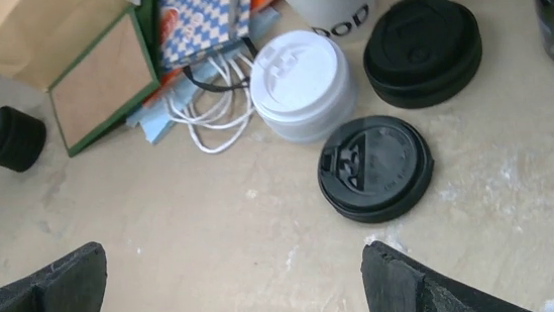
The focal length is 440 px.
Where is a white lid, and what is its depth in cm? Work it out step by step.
Pixel: (302, 82)
Edges: (252, 102), (349, 70)
Span in pixels = √((349 − 252)² + (102 − 70)²) = 102 px
Physical span ≈ 8.7 cm
Distance = focal length × physical span ÷ span in pixels = 440 × 8.7 ÷ 102 = 37.5 cm
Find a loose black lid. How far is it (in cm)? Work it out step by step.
Pixel: (374, 168)
Edges: (334, 208), (414, 128)
Span in pixels = √((414 − 334)² + (208 − 128)²) = 113 px
Physical span ≈ 8.8 cm
Distance = focal length × physical span ÷ span in pixels = 440 × 8.8 ÷ 113 = 34.3 cm
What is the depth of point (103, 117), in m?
0.55
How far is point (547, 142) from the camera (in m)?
0.30
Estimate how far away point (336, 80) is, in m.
0.36
